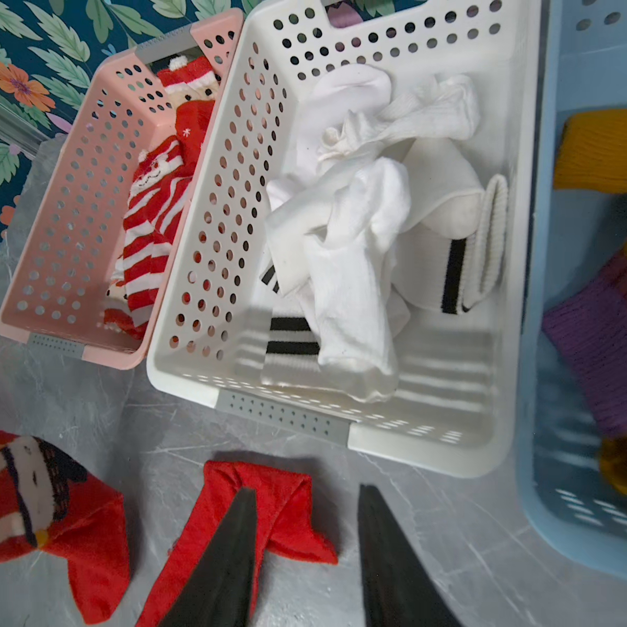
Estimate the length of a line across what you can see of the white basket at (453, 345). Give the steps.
Actual span ≈ 20.7 cm
Edges: (189, 216), (526, 240)
Span in pixels = √((526 - 189)² + (240 - 216)²) = 338 px
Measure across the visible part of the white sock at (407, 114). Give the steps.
Actual span ≈ 11.9 cm
Edges: (327, 128), (477, 103)
Span in pixels = √((477 - 327)² + (128 - 103)²) = 152 px
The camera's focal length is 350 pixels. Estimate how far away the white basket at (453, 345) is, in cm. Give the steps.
Depth = focal length × actual span / span in pixels = 350 × 20.7 / 338 = 21.4 cm
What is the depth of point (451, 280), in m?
0.235
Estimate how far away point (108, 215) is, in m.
0.405
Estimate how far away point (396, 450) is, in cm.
15.3
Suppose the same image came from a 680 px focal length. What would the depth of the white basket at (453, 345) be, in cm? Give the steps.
Depth = focal length × actual span / span in pixels = 680 × 20.7 / 338 = 41.6 cm
